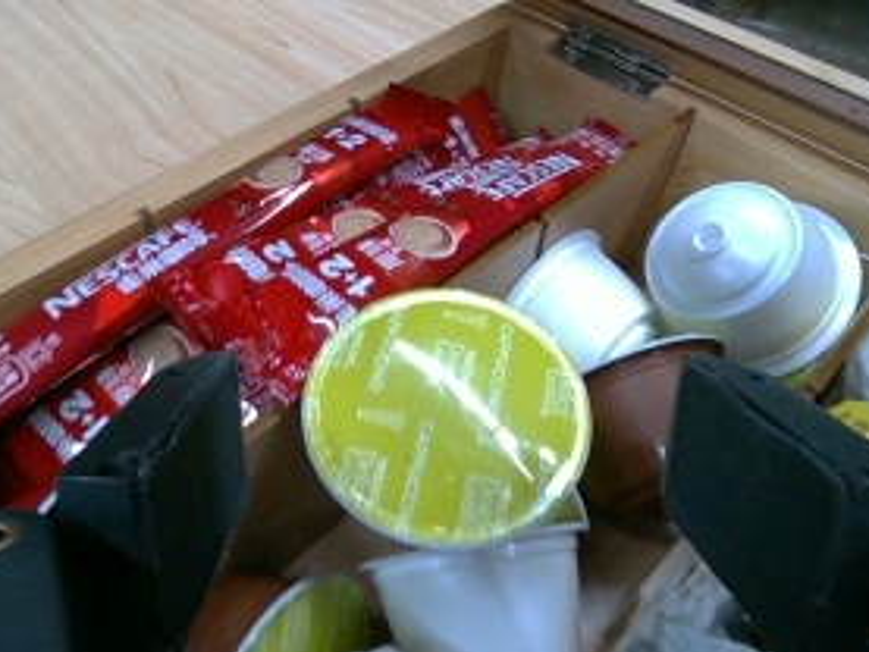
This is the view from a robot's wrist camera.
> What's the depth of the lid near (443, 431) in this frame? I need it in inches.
4.8 inches
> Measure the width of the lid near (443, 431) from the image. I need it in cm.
5.1 centimeters
